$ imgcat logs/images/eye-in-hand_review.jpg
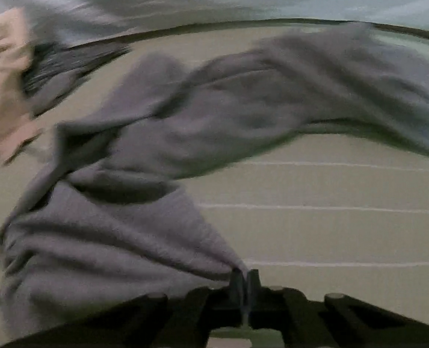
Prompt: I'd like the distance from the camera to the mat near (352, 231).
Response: Approximately 194 mm.

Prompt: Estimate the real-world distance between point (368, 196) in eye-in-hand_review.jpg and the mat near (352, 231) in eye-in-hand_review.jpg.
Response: Approximately 41 mm.

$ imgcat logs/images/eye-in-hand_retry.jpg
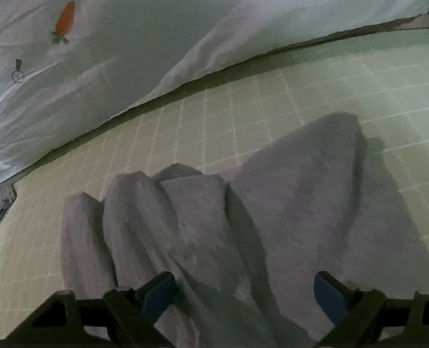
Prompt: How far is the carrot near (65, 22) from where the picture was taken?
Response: Approximately 314 mm.

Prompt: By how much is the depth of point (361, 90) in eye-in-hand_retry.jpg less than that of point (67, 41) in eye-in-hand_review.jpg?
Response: 315 mm.

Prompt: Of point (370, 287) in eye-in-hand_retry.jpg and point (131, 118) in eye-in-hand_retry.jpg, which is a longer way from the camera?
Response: Point (131, 118) in eye-in-hand_retry.jpg.

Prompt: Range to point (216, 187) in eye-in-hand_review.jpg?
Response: Approximately 246 mm.

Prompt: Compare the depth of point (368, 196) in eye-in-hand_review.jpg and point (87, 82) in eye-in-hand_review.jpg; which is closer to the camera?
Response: Point (368, 196) in eye-in-hand_review.jpg.

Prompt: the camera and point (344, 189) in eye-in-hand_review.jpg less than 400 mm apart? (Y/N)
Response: Y.

